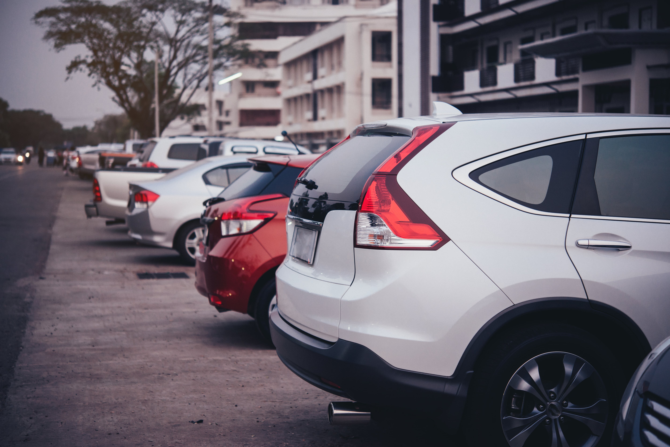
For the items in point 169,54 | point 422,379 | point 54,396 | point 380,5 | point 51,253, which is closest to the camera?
point 422,379

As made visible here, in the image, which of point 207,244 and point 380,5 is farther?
point 380,5

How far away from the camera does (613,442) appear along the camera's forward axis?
99.8 inches

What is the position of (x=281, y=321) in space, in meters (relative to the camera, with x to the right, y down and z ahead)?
(-0.30, 0.55, 3.92)

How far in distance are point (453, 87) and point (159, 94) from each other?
22.6 metres

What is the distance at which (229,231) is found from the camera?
6.00 metres

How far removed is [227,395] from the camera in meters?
4.82

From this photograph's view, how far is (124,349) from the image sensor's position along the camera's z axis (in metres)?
6.02

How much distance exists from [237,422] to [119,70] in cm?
4466

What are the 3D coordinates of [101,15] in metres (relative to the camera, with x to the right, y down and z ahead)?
(-14.64, -13.06, 44.12)

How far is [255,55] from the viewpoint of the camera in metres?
49.3

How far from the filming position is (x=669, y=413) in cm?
231

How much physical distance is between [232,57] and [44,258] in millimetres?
38474

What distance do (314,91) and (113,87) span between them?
18932mm

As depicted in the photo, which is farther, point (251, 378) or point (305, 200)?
point (251, 378)

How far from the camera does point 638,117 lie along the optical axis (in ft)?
11.8

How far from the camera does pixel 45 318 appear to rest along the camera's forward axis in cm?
715

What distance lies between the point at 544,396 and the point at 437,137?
1.32 meters

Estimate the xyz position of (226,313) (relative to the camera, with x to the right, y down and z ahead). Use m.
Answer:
(-1.20, 0.99, 7.78)

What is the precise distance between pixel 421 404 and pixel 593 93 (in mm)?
20618

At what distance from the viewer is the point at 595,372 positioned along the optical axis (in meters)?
3.32

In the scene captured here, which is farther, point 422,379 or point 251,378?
point 251,378

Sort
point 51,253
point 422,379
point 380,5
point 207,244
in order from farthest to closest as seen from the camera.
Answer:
point 380,5 > point 51,253 > point 207,244 > point 422,379
